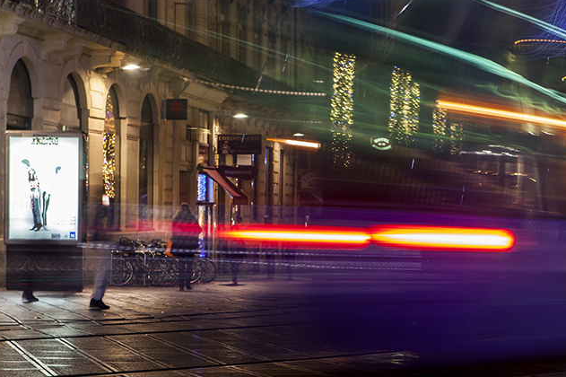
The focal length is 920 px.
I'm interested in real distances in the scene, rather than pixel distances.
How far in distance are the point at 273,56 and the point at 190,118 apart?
20.3 m

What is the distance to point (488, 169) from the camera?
23.7ft

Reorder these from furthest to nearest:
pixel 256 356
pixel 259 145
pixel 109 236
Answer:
pixel 259 145, pixel 109 236, pixel 256 356

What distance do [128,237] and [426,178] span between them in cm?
1381

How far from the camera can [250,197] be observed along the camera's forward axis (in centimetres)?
1902

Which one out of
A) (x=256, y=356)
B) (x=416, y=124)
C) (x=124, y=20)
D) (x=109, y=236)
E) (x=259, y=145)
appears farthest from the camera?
(x=124, y=20)

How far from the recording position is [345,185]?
747 centimetres

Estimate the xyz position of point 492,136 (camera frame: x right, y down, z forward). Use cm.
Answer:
(166, -41, 723)

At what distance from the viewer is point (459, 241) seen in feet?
23.6

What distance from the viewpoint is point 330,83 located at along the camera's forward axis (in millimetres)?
7446

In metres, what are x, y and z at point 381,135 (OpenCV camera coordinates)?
(0.78, -0.41, 7.21)

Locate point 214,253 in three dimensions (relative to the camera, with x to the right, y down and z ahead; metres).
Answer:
(-1.51, 1.44, 20.46)

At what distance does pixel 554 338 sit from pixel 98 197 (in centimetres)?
1630

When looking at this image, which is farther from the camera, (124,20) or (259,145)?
(124,20)

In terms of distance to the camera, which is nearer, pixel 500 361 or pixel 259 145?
pixel 500 361

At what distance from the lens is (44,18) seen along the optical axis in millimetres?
19135

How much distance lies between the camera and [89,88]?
73.9ft

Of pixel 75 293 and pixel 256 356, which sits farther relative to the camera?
pixel 75 293

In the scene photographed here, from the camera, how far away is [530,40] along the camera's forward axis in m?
7.50

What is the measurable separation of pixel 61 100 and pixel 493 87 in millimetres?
15471

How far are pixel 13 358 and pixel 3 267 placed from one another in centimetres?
1076

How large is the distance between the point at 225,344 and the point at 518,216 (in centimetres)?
345

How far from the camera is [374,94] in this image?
722 centimetres
